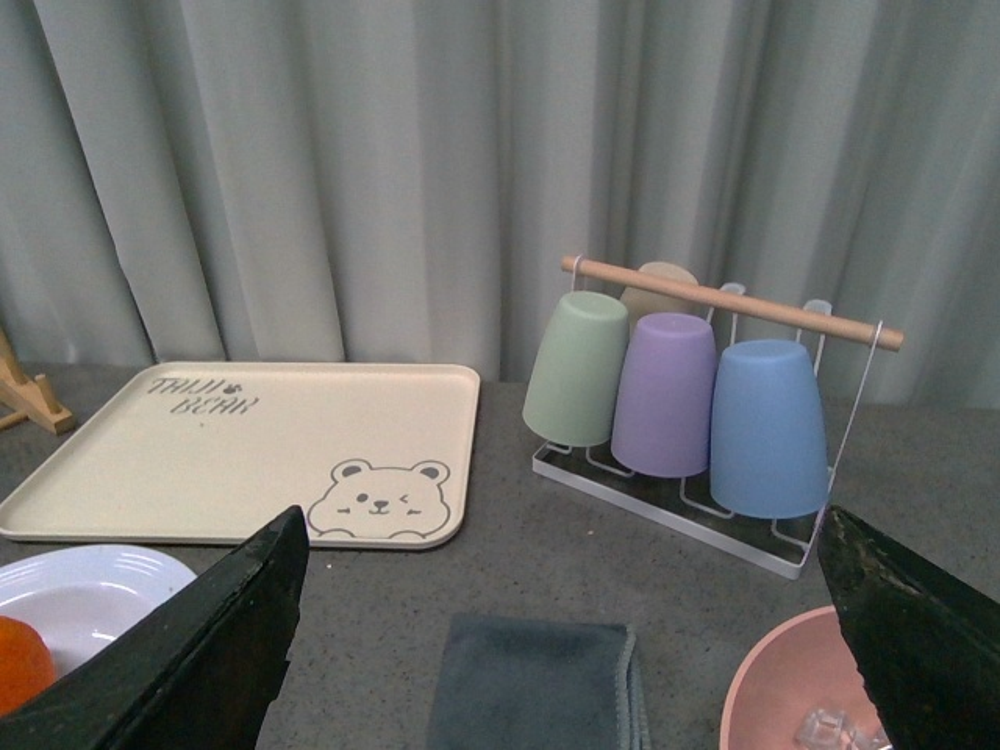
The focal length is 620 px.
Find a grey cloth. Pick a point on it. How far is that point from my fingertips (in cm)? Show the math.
Where the fingertips would meet: pixel (549, 522), depth ≈ 10.0 cm
Grey cloth: pixel (522, 683), depth ≈ 36.5 cm
Ahead = object depth - fingertip depth = 36.5 - 10.0 = 26.5 cm
Right of the fingertips ≈ 0.5 cm
Down from the fingertips ≈ 15.5 cm
Distance = √(ahead² + right² + down²) = √(26.5² + 0.5² + 15.5²) = 30.7 cm
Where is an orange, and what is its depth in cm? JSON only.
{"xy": [25, 657], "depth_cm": 35.3}
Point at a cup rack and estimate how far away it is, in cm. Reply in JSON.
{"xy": [682, 507], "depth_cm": 49.2}
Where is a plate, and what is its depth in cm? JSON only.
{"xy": [82, 594], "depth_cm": 42.3}
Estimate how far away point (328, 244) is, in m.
0.656
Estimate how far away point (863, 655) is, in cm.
8.9
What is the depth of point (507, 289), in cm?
67.6
